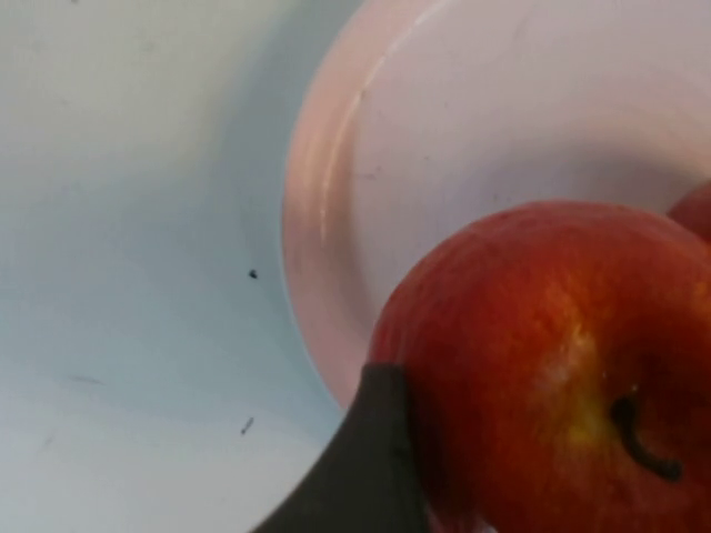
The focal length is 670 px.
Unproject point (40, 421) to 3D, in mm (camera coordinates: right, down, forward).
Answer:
(-107, 48, 234)

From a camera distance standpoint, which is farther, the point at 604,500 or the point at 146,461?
the point at 146,461

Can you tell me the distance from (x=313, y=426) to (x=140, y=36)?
14.2cm

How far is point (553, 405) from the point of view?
3.67 inches

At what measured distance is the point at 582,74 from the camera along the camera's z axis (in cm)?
21.3

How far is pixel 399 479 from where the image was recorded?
7.8cm

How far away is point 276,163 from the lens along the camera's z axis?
22.4 centimetres

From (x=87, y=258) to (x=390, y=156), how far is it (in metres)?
0.11

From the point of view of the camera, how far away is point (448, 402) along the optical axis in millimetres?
97

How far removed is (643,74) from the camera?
0.697 ft

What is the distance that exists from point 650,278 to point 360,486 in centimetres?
5.3

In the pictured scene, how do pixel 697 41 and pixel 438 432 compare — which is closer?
pixel 438 432

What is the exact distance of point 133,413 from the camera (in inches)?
9.12

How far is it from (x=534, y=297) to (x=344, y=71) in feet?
0.43

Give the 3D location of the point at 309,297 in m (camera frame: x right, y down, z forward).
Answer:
(-0.014, 0.005, 0.220)

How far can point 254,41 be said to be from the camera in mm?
222

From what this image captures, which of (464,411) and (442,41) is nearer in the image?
(464,411)

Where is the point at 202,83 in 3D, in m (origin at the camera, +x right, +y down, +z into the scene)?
(-0.049, -0.065, 0.224)

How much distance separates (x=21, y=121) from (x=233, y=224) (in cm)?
7.9

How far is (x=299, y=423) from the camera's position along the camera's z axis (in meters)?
0.23

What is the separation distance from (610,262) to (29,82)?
204 mm
